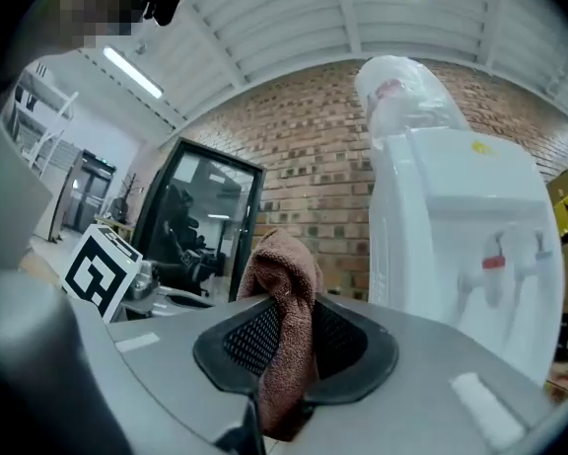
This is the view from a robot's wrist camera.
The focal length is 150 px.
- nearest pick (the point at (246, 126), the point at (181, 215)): the point at (181, 215)
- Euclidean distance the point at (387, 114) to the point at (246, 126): 1138 mm
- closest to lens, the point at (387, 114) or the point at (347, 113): the point at (387, 114)
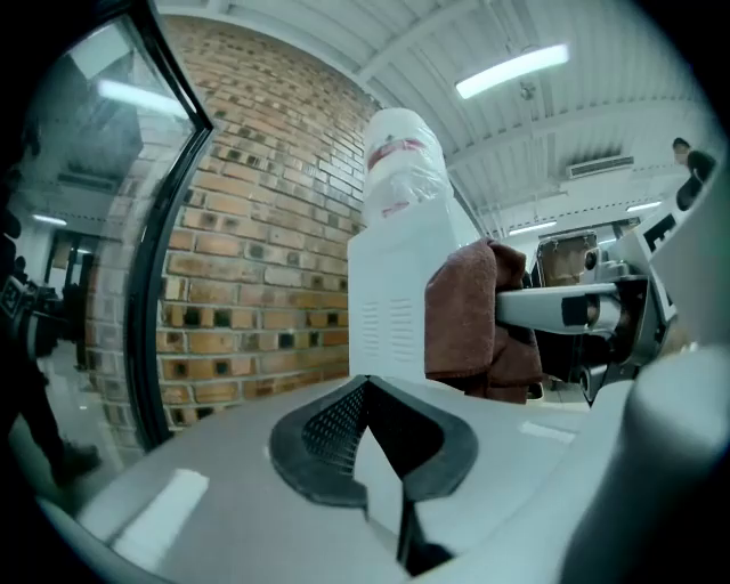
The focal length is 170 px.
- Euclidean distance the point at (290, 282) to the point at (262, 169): 383 mm
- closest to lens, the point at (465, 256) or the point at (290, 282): the point at (465, 256)
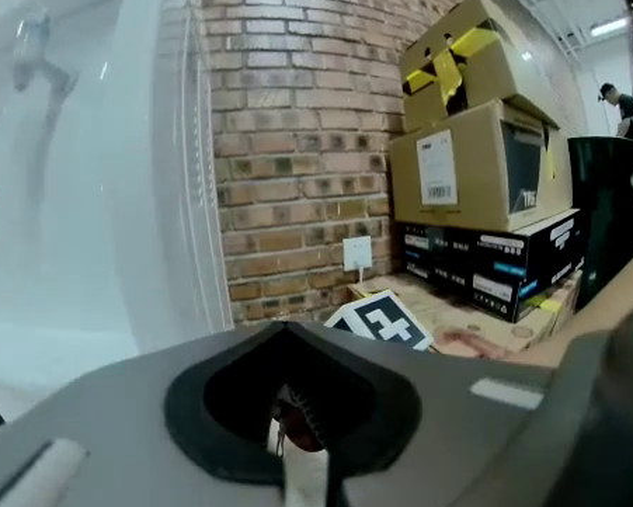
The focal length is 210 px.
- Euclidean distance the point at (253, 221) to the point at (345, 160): 296 mm
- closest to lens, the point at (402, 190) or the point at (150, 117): the point at (150, 117)
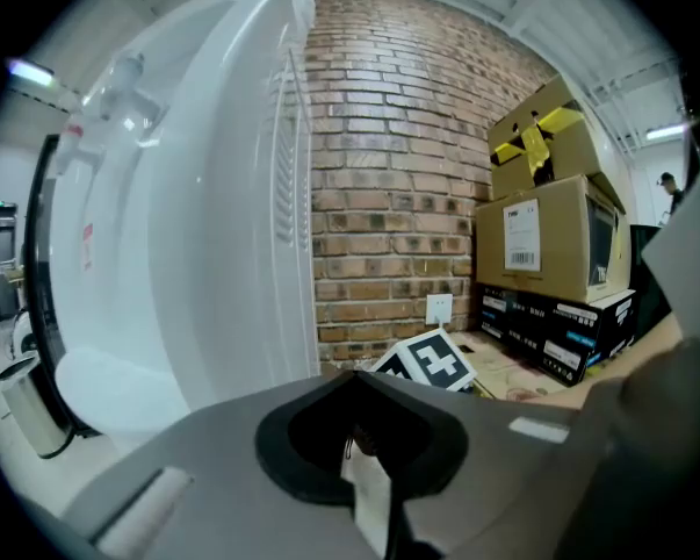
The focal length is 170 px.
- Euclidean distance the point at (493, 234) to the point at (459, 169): 240 mm
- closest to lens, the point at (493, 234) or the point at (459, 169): the point at (493, 234)
